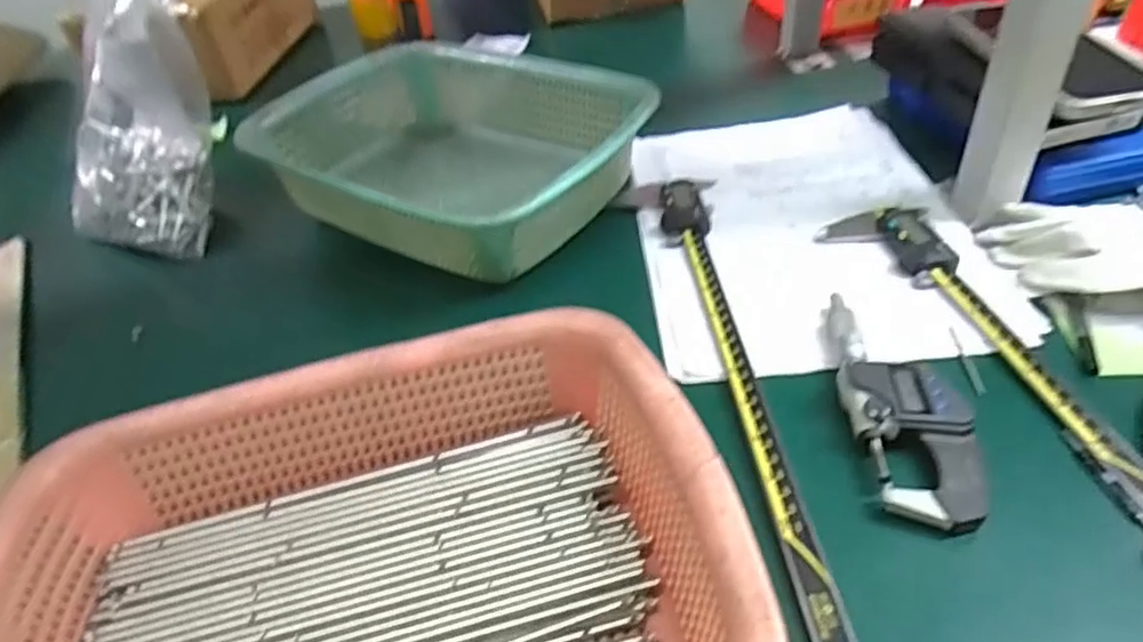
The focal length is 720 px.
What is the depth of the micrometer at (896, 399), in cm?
37.5
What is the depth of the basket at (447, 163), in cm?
58.0
